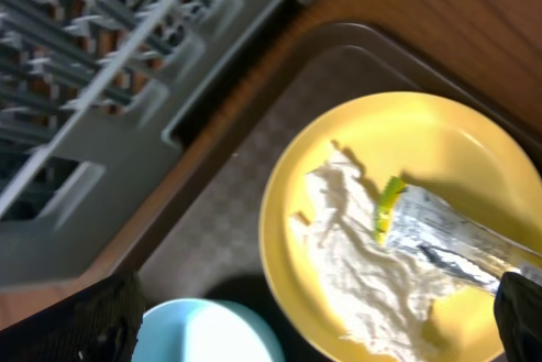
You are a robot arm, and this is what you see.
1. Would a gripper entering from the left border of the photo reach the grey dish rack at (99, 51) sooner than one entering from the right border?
Yes.
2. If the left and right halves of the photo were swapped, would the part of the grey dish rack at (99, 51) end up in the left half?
No.
